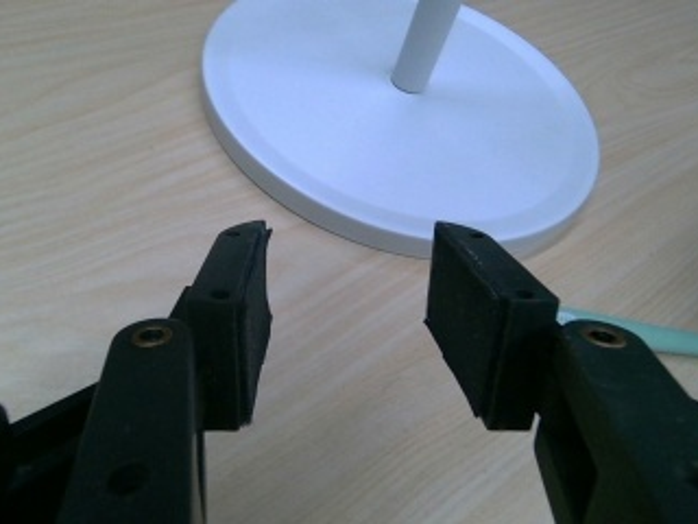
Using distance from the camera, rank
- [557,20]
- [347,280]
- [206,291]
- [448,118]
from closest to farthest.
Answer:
[206,291]
[347,280]
[448,118]
[557,20]

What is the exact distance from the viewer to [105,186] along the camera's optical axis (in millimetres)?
182

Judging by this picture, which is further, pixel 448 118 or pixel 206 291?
pixel 448 118

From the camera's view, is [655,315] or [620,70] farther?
[620,70]

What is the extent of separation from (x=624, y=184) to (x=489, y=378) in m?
0.22

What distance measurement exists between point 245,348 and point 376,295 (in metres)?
0.11

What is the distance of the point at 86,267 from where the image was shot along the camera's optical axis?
161 mm

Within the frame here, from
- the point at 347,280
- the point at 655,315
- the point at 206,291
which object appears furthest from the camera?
the point at 655,315

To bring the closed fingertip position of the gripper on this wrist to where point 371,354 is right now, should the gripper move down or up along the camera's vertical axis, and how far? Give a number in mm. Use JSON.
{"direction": "down", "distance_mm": 25}

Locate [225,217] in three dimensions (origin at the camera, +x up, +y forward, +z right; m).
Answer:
(0.018, 0.187, -0.050)

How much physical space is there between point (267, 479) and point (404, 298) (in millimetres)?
83

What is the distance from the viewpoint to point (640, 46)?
1.195ft

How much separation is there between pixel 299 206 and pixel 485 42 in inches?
7.17

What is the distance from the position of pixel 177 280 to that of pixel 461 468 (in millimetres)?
115

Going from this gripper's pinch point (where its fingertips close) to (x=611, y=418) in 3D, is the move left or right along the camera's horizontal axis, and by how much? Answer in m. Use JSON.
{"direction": "right", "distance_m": 0.030}

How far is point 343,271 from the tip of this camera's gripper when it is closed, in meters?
0.07

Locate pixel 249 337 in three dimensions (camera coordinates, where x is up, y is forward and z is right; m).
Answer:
(-0.013, 0.081, -0.017)

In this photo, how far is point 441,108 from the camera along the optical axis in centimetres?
24.5

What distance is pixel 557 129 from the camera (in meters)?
0.26

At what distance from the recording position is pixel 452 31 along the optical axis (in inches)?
11.49

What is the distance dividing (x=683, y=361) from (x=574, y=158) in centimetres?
10.5

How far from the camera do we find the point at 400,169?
0.692ft

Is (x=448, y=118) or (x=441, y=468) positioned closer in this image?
(x=441, y=468)

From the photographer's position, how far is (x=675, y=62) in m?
0.36

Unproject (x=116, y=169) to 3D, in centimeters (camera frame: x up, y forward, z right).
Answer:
(3.8, 18.8, -9.5)

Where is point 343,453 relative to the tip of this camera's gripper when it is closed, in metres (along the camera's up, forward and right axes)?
(-0.052, 0.034, -0.004)

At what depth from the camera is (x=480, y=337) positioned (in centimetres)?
8.6
